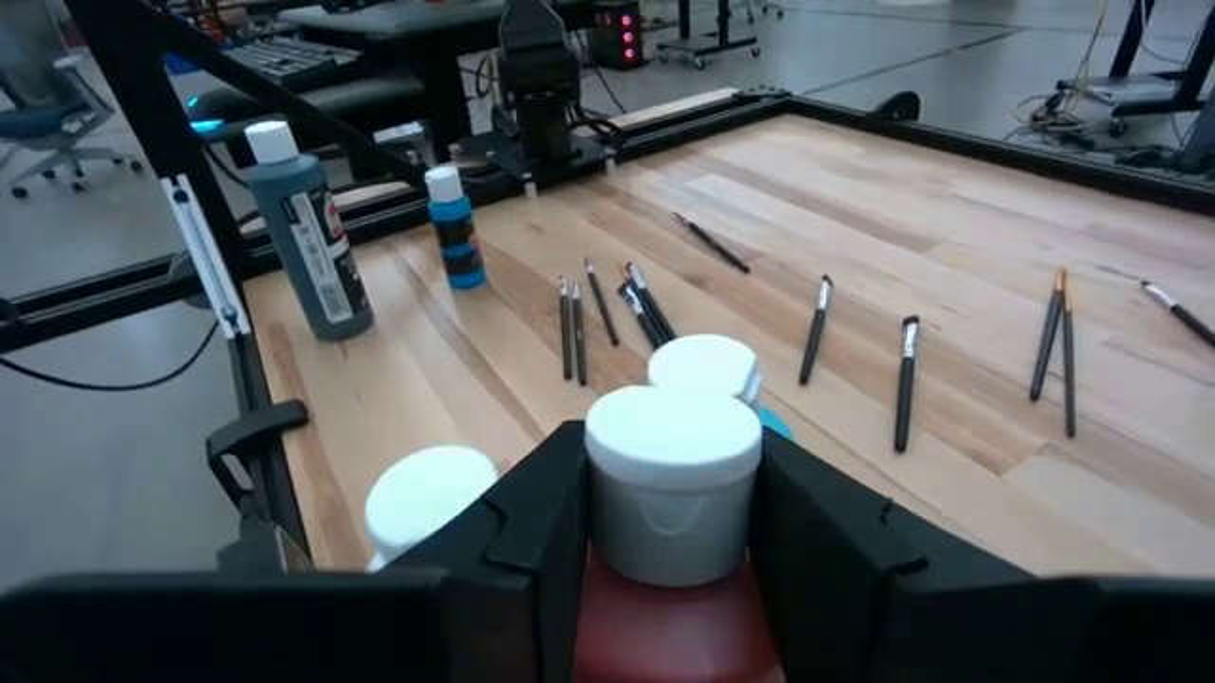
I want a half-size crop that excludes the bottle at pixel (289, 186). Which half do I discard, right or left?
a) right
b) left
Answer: b
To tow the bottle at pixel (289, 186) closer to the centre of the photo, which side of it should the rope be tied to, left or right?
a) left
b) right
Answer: b
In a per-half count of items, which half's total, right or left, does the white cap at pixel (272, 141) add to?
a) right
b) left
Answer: b
